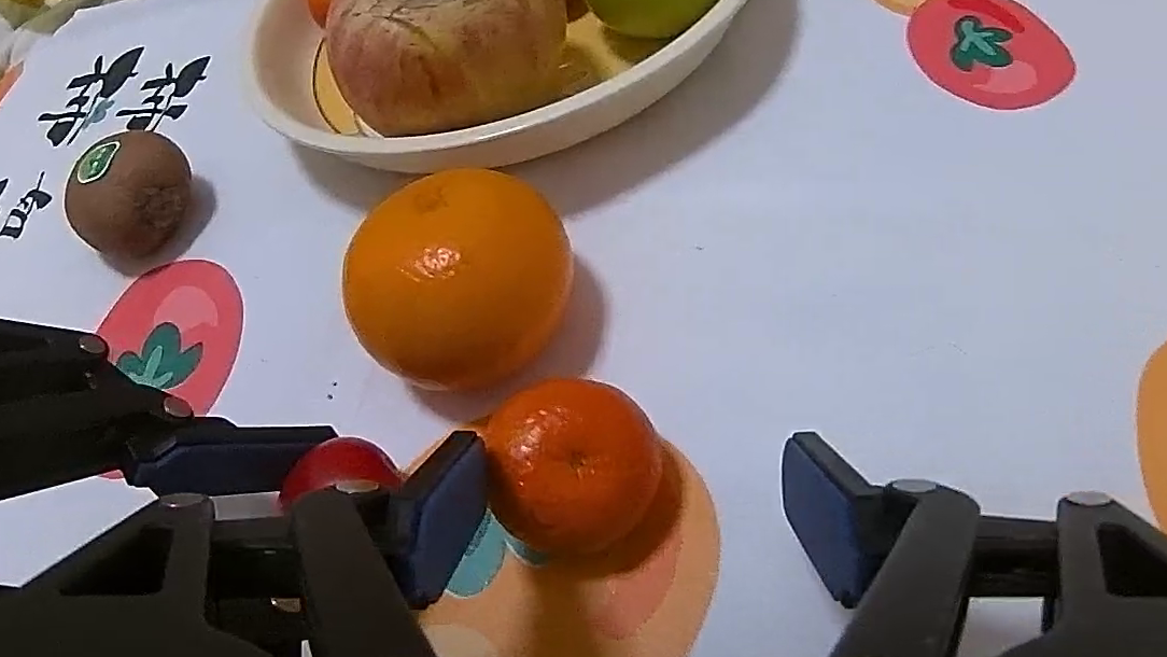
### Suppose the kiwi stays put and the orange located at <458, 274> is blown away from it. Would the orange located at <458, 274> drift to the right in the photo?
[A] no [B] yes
B

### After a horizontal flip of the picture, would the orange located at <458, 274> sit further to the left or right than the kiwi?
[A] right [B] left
B

